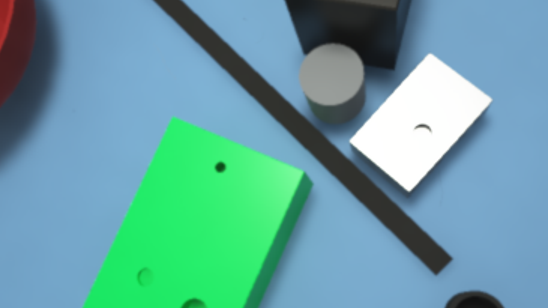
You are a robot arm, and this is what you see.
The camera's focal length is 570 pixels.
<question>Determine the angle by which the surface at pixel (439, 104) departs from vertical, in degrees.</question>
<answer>90 deg</answer>
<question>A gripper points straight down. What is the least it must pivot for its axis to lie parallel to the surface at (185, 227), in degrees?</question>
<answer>90 deg</answer>
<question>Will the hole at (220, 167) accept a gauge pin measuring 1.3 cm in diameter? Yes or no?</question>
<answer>no</answer>
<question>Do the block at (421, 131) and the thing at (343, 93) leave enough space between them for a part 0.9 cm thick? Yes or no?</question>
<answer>yes</answer>
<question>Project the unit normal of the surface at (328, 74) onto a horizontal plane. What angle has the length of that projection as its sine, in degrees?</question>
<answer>0 deg</answer>
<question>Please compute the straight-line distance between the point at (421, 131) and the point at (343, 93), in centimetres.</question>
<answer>5.4 cm</answer>
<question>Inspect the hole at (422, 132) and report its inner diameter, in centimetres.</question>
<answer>1.1 cm</answer>
